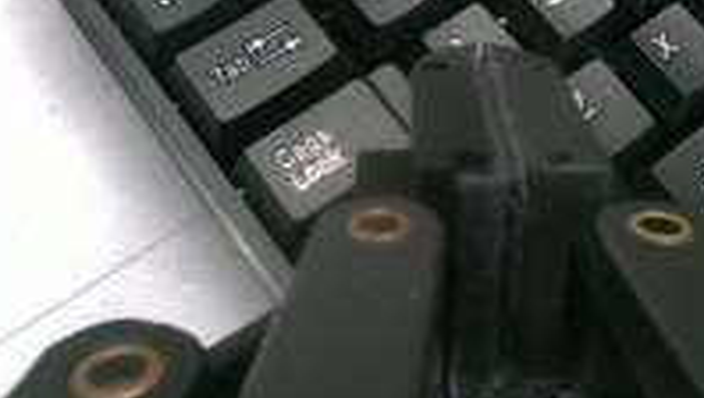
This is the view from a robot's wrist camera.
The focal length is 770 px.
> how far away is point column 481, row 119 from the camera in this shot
9.0 cm.
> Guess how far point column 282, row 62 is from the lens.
12.0 cm.
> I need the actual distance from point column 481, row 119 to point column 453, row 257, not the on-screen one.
1.8 cm.
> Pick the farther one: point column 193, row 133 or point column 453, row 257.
Point column 193, row 133.
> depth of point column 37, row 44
14.5 cm.
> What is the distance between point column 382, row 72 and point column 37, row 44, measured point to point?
6.7 cm.
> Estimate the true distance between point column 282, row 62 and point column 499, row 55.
3.5 cm.
